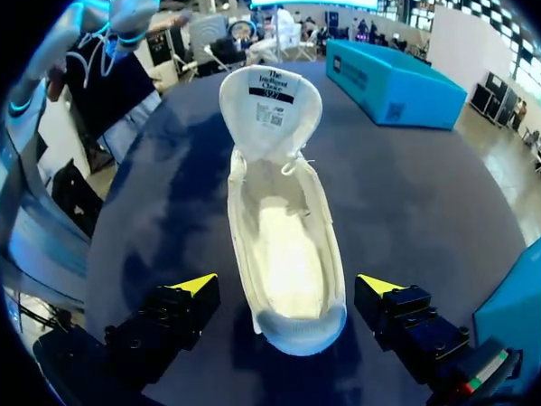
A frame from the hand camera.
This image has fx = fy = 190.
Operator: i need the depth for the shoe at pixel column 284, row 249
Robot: about 20.3 cm
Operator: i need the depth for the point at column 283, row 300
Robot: about 17.2 cm
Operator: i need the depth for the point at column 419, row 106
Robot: about 28.7 cm
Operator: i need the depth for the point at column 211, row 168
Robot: about 31.4 cm
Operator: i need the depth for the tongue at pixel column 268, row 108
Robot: about 14.1 cm
